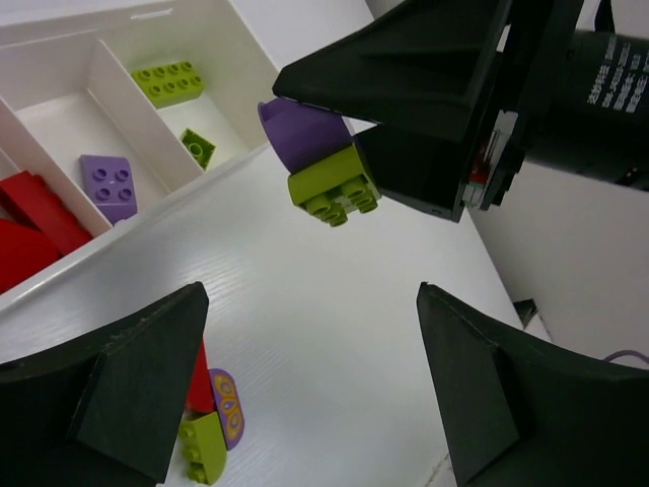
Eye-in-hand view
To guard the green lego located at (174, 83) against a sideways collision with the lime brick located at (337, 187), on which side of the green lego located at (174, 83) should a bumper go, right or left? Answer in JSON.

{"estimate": "right"}

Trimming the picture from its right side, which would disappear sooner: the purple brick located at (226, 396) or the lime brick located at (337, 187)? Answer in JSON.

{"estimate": "the lime brick"}

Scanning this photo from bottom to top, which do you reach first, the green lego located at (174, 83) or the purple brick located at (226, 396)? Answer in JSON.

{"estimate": "the purple brick"}

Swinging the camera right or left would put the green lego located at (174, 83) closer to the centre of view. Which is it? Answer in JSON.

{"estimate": "left"}

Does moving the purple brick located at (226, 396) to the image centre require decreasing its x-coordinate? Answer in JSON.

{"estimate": "no"}

